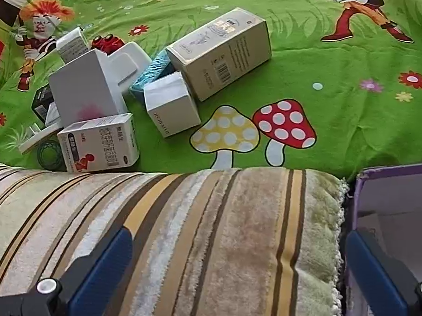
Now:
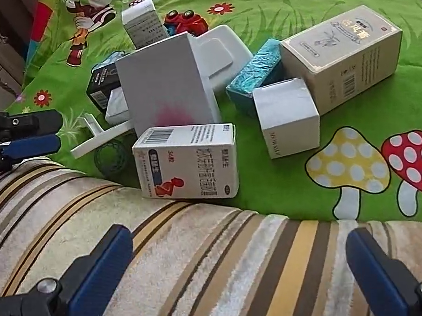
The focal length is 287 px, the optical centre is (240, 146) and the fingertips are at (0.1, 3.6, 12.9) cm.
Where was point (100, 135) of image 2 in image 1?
[37, 134]
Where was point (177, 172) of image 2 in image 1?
[89, 150]
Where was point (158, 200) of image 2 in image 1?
[74, 175]
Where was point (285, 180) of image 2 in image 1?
[174, 152]
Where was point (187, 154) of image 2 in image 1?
[94, 134]
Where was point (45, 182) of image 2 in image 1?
out of view
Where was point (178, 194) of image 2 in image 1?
[91, 167]
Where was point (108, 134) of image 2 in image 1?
[43, 133]
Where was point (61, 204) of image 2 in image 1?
out of view
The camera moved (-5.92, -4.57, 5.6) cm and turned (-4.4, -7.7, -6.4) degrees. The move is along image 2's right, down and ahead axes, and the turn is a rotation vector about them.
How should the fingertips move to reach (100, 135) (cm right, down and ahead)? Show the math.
In image 1: (37, 134)
Lens distortion: too large to triangulate
Depth by eye ≈ 20.9 cm
Right of the camera ≈ -11.1 cm
Down from the camera ≈ -0.9 cm
Offset = (right, down, depth) - fingertips = (-11.1, -0.9, 20.9) - (0.1, 3.6, 12.9) = (-11.2, -4.5, 8.0) cm
Between the fingers? no
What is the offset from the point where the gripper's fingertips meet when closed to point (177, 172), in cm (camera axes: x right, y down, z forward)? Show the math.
In image 1: (89, 150)
Lens distortion: significant, but it mostly cancels in the depth
Without the rotation = (89, 150) rotated by (4.4, 7.7, 6.4) degrees = (136, 114)
Parallax in y = 114 - 172 = -58 px
Pixels from centre = 114 - 146 = -32 px
Depth = (focal length * move down - pixels from centre * move ahead) / parallax = (287 * (-4.57) - (-32) * 5.6) / (-58) = (-1311.59 - (-179.2)) / (-58) = -1132.39 / (-58) = 19.5 cm
Right of the camera = (x - centre x) * depth / focal length = (177 - 240) * 19.5 / 287 = -4.3 cm
Down from the camera = (y - centre y) * depth / focal length = (172 - 146) * 19.5 / 287 = 1.8 cm
Offset = (right, down, depth) - fingertips = (-4.3, 1.8, 19.5) - (0.1, 3.6, 12.9) = (-4.4, -1.8, 6.6) cm
Between the fingers? no
